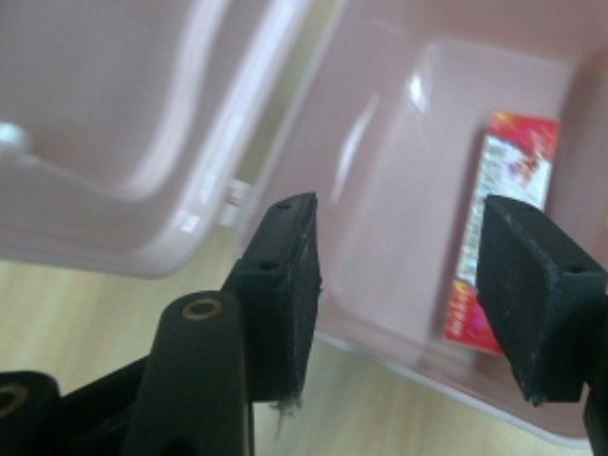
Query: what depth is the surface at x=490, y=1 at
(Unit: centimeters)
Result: I'd estimate 26.4cm.
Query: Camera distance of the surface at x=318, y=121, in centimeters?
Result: Its depth is about 22.0cm.
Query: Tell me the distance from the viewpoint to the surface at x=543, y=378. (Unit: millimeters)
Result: It's 75mm away.
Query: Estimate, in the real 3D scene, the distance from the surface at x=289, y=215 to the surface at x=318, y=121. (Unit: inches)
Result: Approximately 5.2in.
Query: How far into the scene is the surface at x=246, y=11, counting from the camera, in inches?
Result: I'd say 7.2in.
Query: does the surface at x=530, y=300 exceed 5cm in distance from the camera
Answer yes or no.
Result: yes
